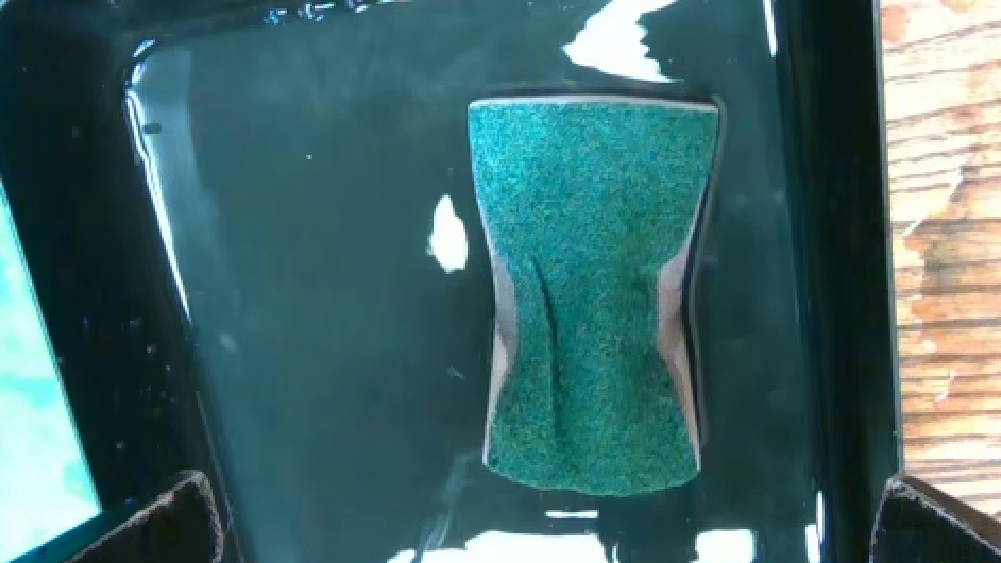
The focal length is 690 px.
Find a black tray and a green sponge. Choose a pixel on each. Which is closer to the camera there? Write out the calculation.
Black tray: pixel (230, 83), depth ≈ 18.2 cm
Green sponge: pixel (594, 164), depth ≈ 15.0 cm
Compare the depths: 15.0 < 18.2
Closer: green sponge
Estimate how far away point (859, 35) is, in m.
0.135
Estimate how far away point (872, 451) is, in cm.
15.7
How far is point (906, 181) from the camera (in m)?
0.174
